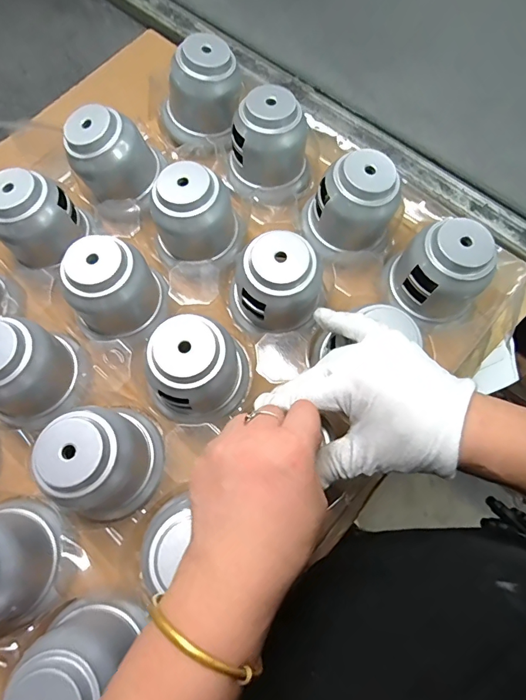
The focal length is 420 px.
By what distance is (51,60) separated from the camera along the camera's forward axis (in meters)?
0.71

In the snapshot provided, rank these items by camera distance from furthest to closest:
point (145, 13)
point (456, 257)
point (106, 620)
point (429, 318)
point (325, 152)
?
point (145, 13) → point (325, 152) → point (429, 318) → point (456, 257) → point (106, 620)

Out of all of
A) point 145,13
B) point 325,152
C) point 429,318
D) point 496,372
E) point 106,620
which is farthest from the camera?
point 145,13

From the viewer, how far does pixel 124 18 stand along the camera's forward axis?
2.378ft

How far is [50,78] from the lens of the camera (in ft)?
2.30

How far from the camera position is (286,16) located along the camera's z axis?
68.1 centimetres

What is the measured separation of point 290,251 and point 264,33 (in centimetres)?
56.5

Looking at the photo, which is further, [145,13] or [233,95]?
[145,13]

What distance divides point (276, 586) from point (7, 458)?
297mm

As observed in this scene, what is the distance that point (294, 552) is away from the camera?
20.7 cm

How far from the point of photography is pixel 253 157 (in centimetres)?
41.7

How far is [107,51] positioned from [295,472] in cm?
81.0

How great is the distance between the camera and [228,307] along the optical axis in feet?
1.36

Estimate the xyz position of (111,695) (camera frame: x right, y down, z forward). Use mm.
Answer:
(-66, 151, 185)

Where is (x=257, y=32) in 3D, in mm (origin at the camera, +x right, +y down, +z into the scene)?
(-9, -525, 700)

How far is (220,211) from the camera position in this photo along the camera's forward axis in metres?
0.39

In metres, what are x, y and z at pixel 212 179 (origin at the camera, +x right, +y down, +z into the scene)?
(-0.045, -0.151, 0.374)

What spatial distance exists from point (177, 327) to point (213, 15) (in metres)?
0.70

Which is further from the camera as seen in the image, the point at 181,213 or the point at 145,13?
the point at 145,13

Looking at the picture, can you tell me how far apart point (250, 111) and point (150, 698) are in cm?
42.8

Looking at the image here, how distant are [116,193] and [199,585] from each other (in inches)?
14.65

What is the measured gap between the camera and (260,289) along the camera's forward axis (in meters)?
0.34
